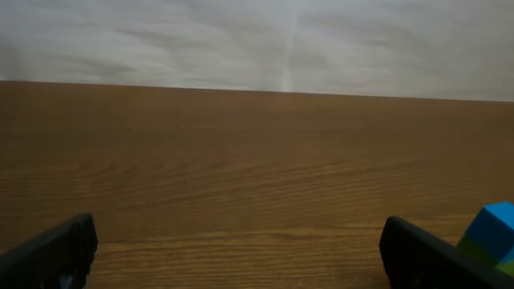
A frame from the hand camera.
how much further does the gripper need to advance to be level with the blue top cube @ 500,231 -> About 140 millimeters.
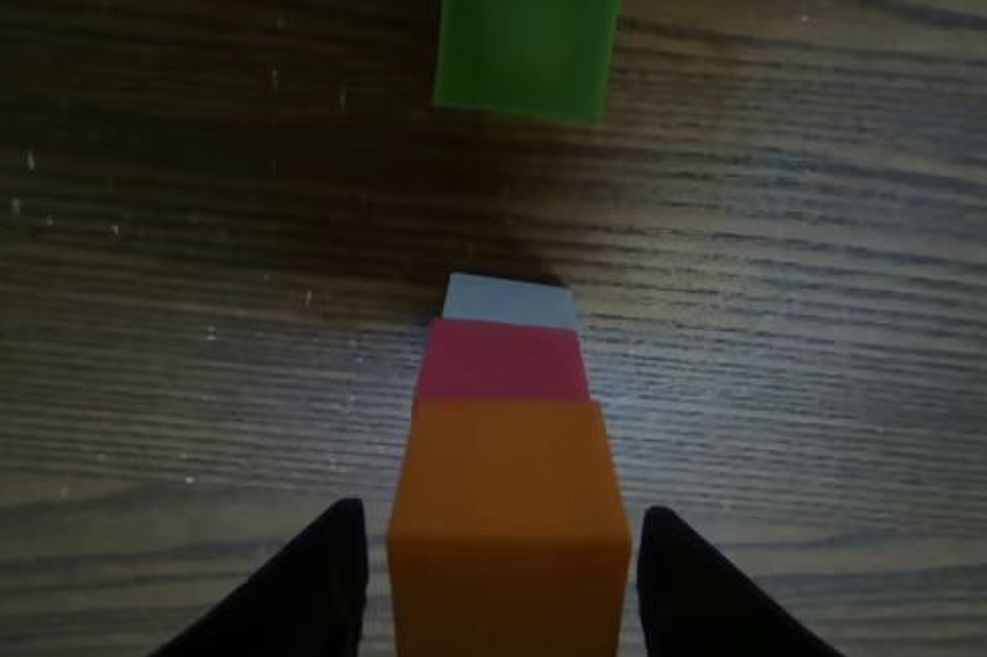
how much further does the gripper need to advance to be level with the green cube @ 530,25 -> About 35 millimeters.
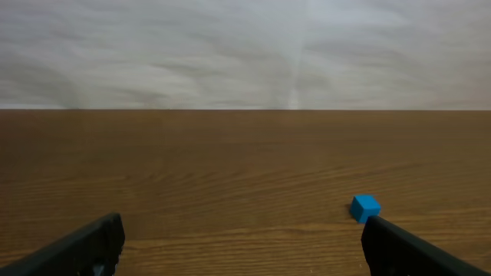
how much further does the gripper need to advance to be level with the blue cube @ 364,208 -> About 192 millimeters.
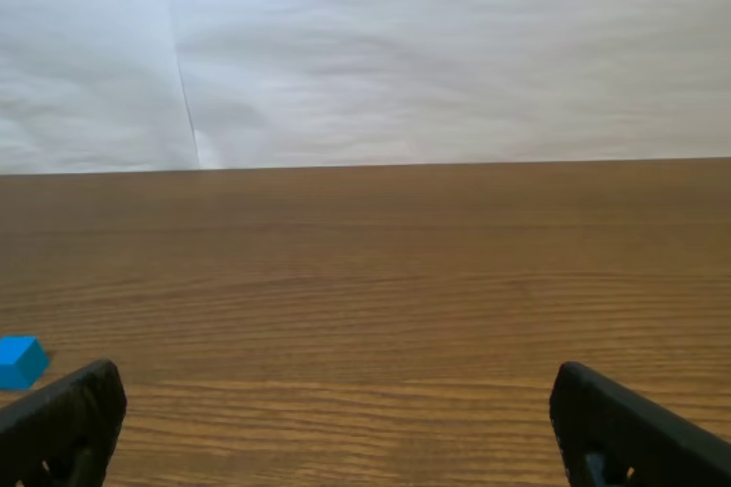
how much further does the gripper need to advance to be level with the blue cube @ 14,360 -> About 155 millimeters.
